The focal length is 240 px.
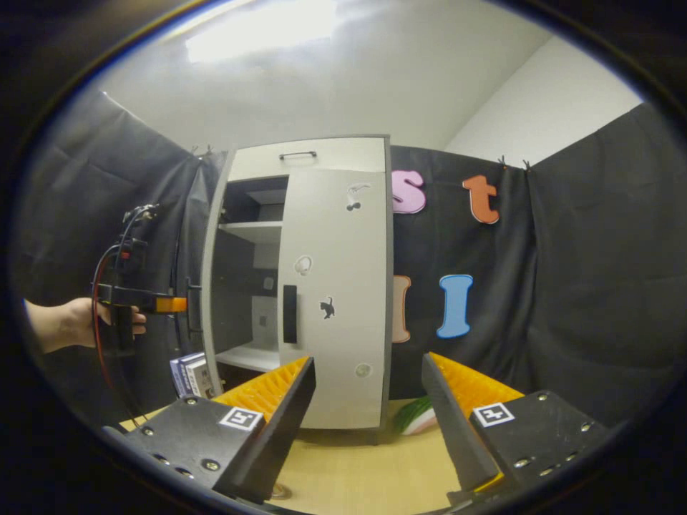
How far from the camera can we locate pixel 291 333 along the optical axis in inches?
20.65

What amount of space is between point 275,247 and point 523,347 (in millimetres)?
1286

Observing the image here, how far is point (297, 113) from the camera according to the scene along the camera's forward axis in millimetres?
1771

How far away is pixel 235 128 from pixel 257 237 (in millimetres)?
2028

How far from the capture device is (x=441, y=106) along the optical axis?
1.55 m

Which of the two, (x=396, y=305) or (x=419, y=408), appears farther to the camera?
(x=396, y=305)

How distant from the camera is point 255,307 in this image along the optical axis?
81.2 centimetres

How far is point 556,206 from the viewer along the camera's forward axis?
2.298 feet

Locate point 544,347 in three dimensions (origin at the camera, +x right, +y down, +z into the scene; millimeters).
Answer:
(914, 475, 673)

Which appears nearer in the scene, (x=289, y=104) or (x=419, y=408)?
(x=419, y=408)

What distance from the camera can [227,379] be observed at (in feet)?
1.95

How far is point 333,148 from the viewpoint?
61.8 centimetres

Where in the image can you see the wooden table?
(365, 472)

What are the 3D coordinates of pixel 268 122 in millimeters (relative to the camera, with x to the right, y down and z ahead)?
(-805, -1550, 1873)

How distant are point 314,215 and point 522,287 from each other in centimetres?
99.8

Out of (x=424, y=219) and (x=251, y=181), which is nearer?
(x=251, y=181)

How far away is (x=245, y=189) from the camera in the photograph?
0.70 m

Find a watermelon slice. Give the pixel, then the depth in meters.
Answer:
[418,419], 0.578 meters

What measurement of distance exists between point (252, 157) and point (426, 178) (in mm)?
742
